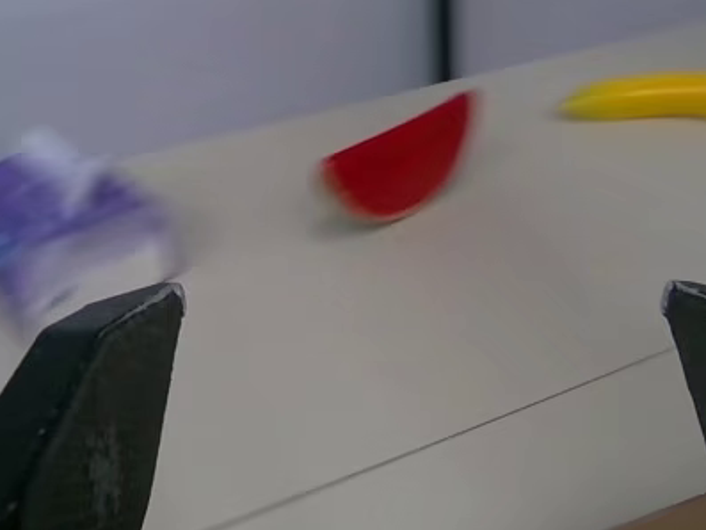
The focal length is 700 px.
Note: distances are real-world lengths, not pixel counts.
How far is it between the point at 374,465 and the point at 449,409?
0.049 metres

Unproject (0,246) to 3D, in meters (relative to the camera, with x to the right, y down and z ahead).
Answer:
(-0.214, -0.011, 0.431)

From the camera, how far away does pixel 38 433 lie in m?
0.062

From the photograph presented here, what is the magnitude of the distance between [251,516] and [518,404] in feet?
0.461

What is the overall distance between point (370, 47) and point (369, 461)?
637mm

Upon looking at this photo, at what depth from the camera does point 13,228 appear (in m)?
0.424

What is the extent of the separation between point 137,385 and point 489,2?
0.901 metres

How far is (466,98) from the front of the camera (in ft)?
1.670

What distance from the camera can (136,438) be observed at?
8.1 centimetres

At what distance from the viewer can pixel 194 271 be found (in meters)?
0.461

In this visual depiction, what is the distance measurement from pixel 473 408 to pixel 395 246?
148 mm

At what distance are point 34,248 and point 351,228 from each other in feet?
0.659

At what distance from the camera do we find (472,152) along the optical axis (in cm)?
57.0

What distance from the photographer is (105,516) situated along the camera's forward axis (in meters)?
0.072

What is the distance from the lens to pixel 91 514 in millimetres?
69

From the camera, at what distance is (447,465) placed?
1.078 ft

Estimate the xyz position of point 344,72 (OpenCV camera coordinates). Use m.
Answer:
(-0.011, -0.238, 0.865)

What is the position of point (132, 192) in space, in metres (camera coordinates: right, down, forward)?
(-0.137, -0.045, 0.440)
